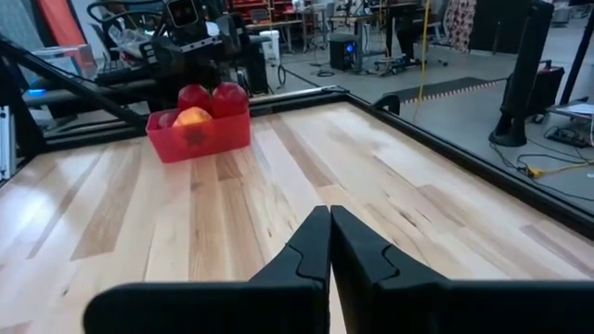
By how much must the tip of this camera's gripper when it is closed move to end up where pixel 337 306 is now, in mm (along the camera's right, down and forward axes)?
(22, 101, 151)

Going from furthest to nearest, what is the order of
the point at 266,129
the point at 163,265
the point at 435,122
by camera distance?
the point at 435,122, the point at 266,129, the point at 163,265

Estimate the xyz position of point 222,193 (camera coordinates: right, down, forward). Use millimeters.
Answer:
(-114, 35, 440)

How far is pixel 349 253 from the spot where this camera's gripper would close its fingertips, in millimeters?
33

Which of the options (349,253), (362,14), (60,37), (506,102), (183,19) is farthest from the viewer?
(362,14)

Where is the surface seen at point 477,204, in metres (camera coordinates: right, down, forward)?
(0.222, 0.043, 0.372)

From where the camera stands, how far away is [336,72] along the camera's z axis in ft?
16.246

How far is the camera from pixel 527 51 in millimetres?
2214

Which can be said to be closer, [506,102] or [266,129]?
[266,129]

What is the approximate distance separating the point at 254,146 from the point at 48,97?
72.5 cm

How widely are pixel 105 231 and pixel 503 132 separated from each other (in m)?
3.076

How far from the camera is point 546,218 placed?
13.34 inches

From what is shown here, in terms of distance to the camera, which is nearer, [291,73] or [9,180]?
[9,180]

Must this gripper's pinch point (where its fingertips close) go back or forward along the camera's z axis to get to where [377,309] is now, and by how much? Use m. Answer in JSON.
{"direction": "back", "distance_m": 0.050}

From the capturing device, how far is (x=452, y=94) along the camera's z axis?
3856 mm

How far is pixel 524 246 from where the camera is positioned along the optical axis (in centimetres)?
30.5

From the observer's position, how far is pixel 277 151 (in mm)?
553

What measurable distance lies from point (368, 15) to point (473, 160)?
15.785ft

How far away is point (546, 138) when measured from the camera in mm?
2609

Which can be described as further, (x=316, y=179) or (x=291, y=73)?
(x=291, y=73)

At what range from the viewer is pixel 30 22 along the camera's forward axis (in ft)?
11.830

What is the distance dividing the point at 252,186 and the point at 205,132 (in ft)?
0.543

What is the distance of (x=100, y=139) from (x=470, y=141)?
2.785m

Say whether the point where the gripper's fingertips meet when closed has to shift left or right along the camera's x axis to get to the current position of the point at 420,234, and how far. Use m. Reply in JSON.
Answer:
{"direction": "right", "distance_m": 0.124}

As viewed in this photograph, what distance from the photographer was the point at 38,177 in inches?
20.93

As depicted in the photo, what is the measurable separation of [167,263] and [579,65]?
396.6cm

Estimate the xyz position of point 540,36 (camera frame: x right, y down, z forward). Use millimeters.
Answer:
(1733, -961, 2139)
